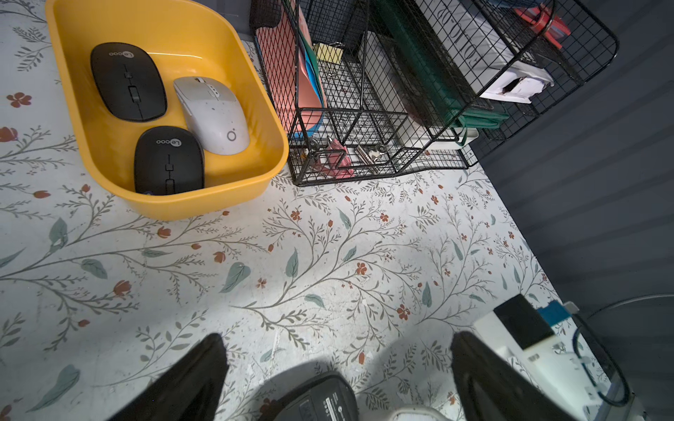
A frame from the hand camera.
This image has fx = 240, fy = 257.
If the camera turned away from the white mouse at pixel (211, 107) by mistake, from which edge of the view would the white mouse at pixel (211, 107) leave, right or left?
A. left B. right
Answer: A
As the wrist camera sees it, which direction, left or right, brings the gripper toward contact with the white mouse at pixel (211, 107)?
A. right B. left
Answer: B
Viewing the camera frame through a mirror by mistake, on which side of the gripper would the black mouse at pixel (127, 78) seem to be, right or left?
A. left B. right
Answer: B
